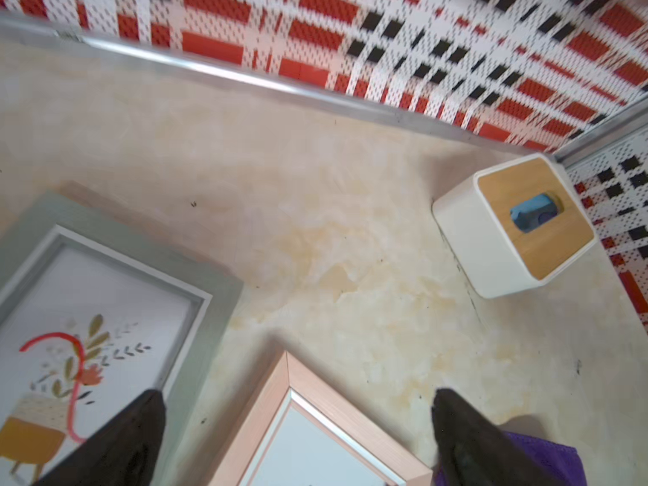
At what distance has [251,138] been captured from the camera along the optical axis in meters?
0.283

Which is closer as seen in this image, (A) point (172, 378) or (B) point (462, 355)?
(A) point (172, 378)

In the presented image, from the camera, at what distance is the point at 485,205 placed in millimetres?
318

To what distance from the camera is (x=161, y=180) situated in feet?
0.735

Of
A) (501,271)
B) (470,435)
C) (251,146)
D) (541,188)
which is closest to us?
(470,435)

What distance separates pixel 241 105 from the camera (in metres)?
0.294

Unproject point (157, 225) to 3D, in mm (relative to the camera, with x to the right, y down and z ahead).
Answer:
(-131, -13, 210)

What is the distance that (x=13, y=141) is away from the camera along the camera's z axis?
0.184 metres

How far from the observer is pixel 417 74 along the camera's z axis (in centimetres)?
40.7

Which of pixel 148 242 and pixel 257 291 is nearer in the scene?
pixel 148 242

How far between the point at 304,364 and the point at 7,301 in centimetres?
19.8

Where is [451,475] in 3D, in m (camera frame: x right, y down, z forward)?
(0.037, 0.065, 0.090)

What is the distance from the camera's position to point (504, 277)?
0.321 metres

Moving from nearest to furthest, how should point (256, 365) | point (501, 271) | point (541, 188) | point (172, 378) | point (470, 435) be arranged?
point (470, 435)
point (172, 378)
point (256, 365)
point (501, 271)
point (541, 188)

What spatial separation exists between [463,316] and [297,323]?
19.1cm

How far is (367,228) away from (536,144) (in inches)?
18.01

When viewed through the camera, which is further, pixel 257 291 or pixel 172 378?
pixel 257 291

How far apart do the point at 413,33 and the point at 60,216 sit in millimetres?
400

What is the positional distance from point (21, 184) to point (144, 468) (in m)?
0.213

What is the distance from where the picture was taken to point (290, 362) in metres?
0.220

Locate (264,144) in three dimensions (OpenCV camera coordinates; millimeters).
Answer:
(-63, -95, 288)

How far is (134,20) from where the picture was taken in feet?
0.881

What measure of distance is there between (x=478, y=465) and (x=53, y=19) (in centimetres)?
41.3
